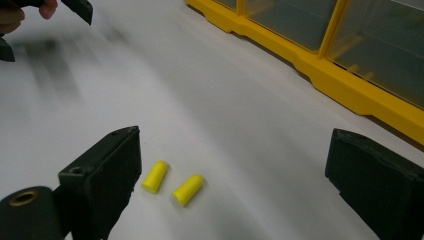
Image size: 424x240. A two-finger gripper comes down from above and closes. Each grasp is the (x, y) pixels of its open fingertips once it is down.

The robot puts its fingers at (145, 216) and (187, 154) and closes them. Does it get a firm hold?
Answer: No

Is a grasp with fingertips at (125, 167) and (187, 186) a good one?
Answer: No

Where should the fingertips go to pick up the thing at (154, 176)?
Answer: [[133, 196], [176, 161]]

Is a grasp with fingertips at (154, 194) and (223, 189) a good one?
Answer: No

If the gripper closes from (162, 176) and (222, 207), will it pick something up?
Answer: No

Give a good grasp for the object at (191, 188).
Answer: [[157, 225], [216, 160]]

